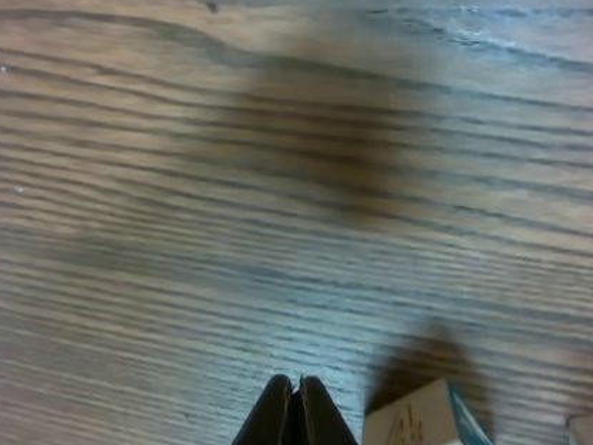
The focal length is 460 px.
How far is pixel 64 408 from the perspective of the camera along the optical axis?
16.7 cm

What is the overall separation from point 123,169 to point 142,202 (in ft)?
0.04

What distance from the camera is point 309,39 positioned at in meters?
0.12

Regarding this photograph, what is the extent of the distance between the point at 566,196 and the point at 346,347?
0.07 m

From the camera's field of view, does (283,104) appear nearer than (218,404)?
Yes

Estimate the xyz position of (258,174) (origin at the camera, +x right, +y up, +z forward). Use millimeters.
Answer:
(-11, 14, 134)

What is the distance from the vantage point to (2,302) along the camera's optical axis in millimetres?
160

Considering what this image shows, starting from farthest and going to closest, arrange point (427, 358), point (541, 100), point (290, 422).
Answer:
1. point (427, 358)
2. point (541, 100)
3. point (290, 422)

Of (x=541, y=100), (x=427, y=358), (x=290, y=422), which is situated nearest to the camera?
(x=290, y=422)

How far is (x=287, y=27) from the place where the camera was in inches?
4.86

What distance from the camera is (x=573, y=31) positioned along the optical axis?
0.11m

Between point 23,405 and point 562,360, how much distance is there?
186 millimetres

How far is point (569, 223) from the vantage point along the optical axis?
0.12m

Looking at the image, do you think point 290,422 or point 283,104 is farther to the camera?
point 283,104

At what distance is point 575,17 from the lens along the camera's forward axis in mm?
112

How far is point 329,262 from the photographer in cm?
13.6

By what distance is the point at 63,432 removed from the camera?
17.0cm

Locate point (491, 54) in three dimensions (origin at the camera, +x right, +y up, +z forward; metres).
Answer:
(0.049, 0.042, 0.116)

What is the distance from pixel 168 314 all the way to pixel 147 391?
0.105 feet

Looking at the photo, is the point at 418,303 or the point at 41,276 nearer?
the point at 418,303

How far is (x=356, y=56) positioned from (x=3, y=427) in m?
0.19

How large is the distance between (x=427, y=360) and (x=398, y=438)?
2.5 centimetres

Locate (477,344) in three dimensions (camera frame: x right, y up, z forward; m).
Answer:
(0.053, -0.036, 0.135)
